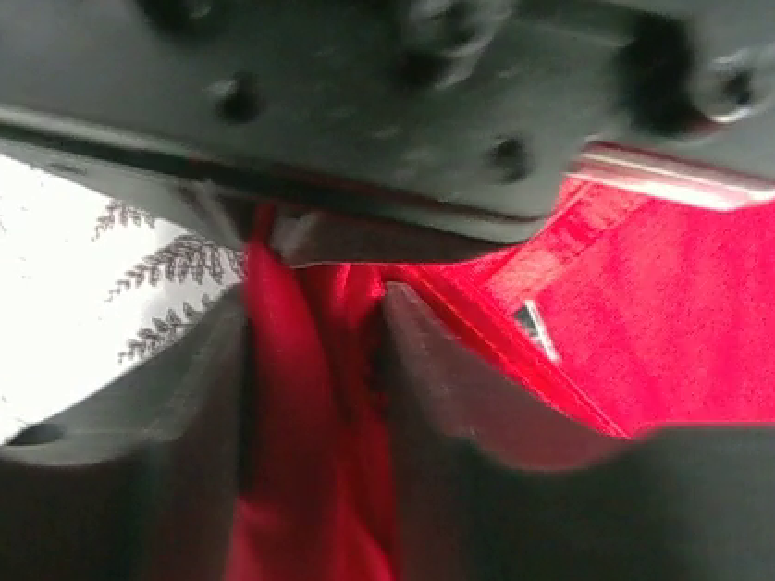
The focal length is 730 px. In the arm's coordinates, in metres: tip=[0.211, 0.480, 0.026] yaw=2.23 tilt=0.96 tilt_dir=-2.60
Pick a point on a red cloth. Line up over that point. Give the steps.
Red cloth: at (772, 311)
Spot straight below the gripper: (315, 301)
Error right in the image ≈ 0.112 m
Error up in the image ≈ -0.004 m
Image right, in the arm's axes = (cos(yaw), sin(yaw)) = (cos(2.23), sin(2.23)) = (-0.612, 0.790)
Image up, in the arm's axes = (-sin(yaw), cos(yaw)) = (-0.790, -0.612)
Move = error right × image right + error up × image up = 0.112 × (-0.612, 0.790) + (-0.004) × (-0.790, -0.612) = (-0.065, 0.091) m
Target = tip + move = (0.211, 0.480) + (-0.065, 0.091) = (0.146, 0.571) m
Length of the move = √((-0.065)² + 0.091²) = 0.112 m
Lined up already (within 0.02 m)? 0.112 ≥ 0.02, so no
